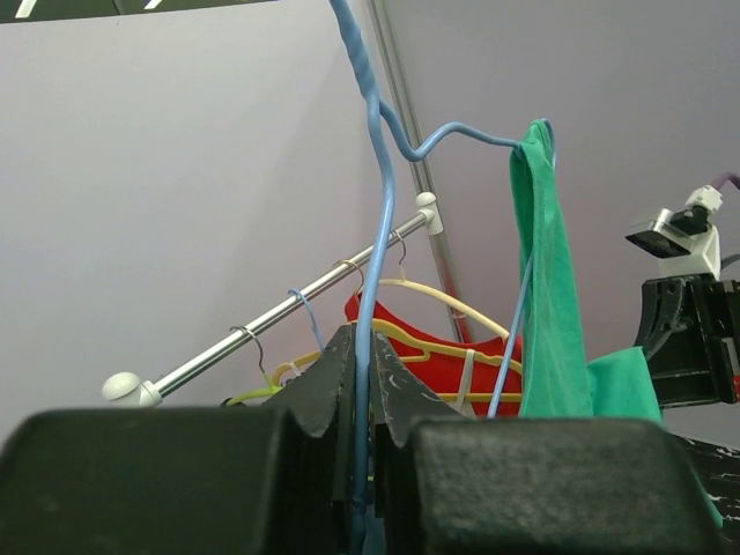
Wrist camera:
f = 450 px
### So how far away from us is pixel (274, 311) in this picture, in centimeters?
50.3 centimeters

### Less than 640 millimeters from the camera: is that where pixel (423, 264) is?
No

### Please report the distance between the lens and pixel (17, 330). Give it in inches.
21.2 inches

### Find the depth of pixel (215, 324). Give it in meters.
0.715 meters

